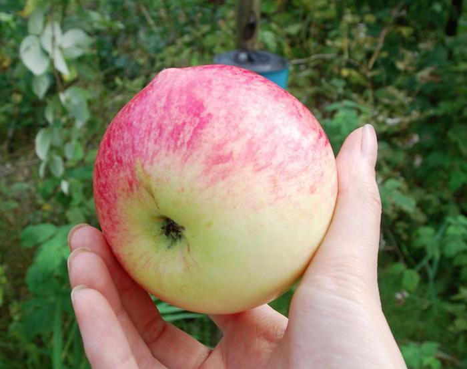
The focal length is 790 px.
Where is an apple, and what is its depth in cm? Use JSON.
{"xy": [213, 187], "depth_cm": 28.7}
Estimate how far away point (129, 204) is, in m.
0.303
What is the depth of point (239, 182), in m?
0.288
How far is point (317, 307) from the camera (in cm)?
31.2
